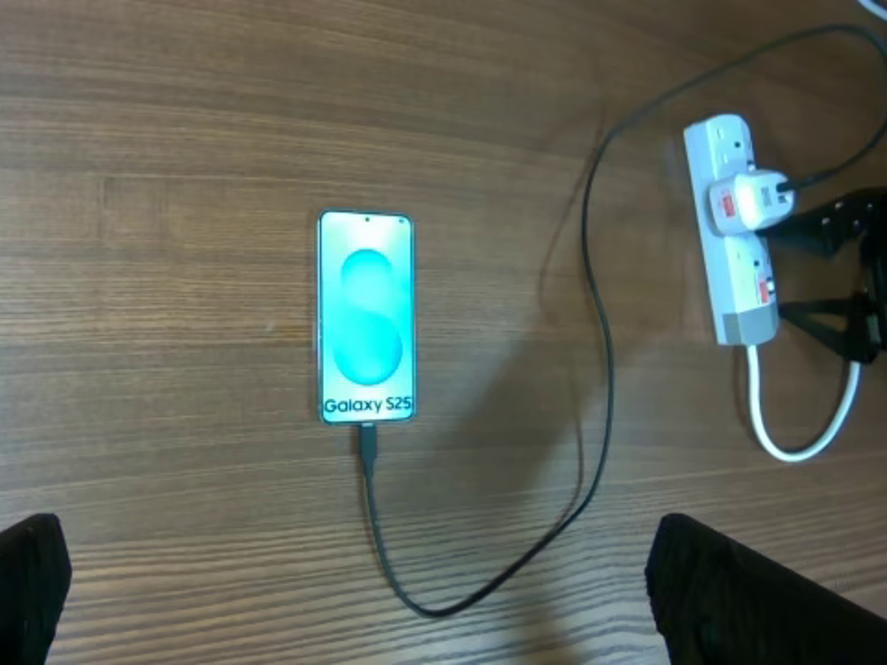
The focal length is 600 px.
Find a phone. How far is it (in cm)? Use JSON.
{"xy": [364, 239], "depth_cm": 41.9}
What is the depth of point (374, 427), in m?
0.423
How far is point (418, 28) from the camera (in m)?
0.449
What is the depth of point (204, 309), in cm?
38.7
